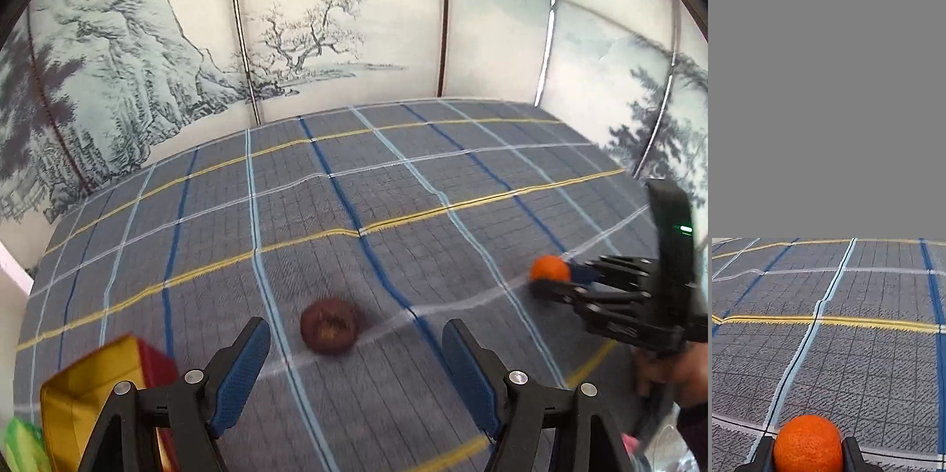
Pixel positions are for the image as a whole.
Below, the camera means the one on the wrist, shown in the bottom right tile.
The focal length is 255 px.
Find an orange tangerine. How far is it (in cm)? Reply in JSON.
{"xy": [808, 456], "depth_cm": 9.7}
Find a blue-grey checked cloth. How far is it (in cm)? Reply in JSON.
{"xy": [892, 346], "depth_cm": 17.7}
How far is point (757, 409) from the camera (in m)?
0.165
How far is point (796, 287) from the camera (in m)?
0.267
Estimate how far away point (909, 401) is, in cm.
14.4
